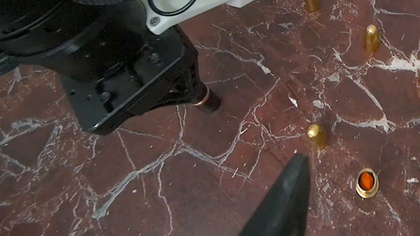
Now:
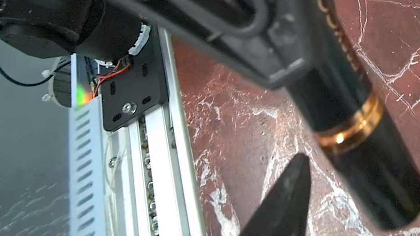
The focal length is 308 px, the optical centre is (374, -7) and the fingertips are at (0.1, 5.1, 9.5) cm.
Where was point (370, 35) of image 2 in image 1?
[191, 125]
